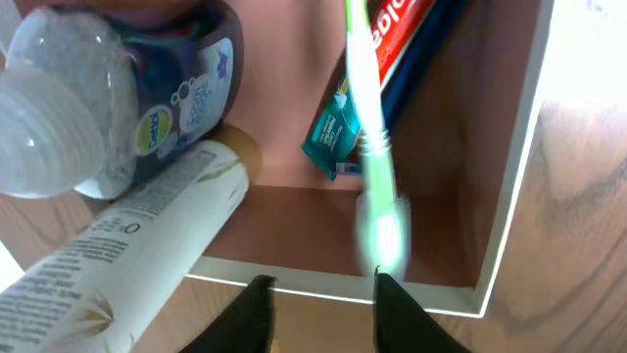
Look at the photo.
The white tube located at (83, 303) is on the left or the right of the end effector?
left

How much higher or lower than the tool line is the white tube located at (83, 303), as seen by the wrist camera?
down 1.2 centimetres

